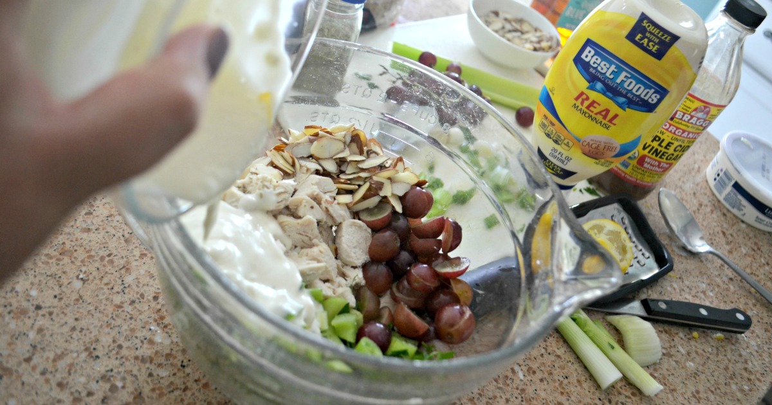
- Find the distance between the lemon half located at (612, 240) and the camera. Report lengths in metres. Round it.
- I'd say 0.63 metres.
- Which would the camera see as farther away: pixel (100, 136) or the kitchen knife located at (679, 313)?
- The kitchen knife located at (679, 313).
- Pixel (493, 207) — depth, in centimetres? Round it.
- 56 centimetres from the camera.
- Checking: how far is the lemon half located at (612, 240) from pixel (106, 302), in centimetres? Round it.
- It's about 44 centimetres.
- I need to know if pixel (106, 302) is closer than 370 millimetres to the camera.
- Nope.
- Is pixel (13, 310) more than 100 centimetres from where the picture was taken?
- Nope.
